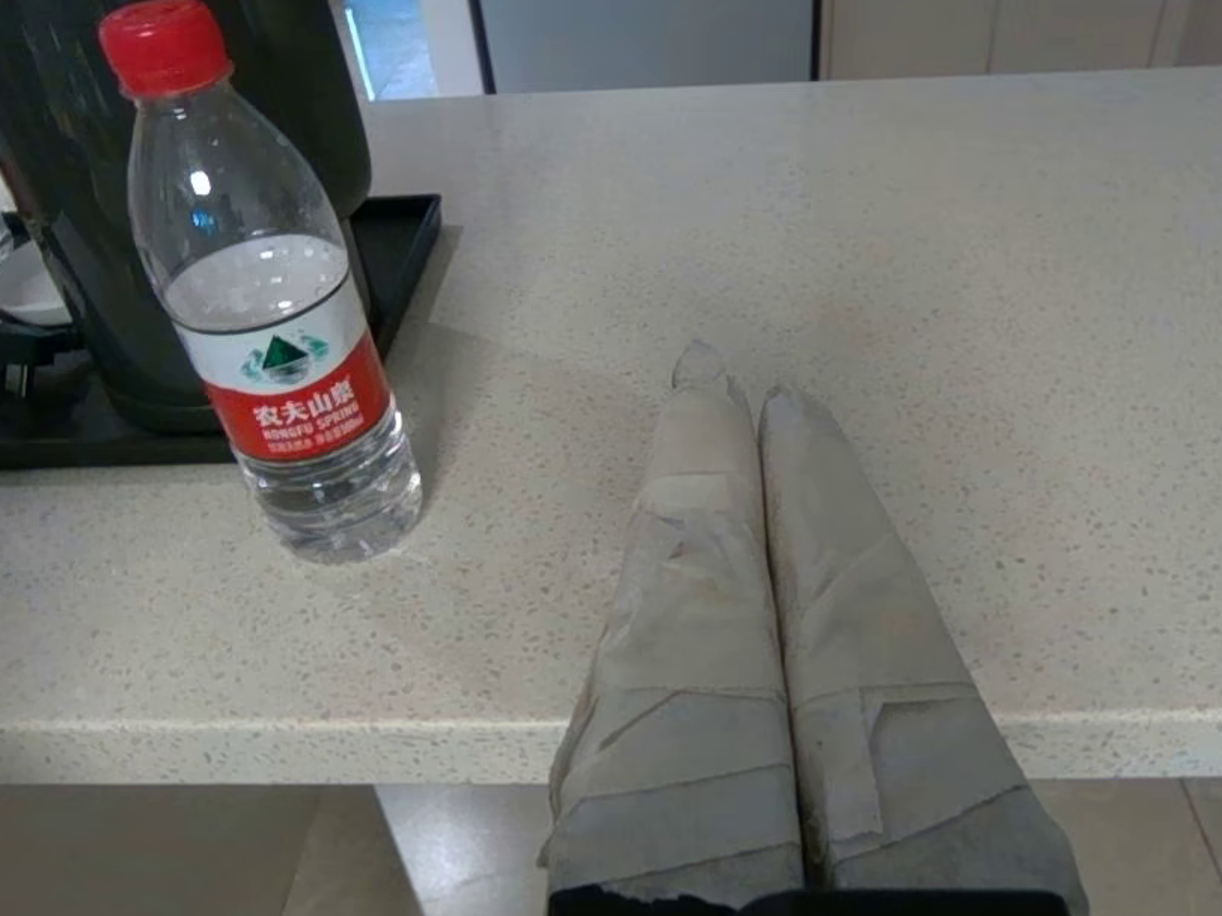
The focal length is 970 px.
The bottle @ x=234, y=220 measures 2.4 inches across.
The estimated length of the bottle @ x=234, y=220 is 7.9 inches.
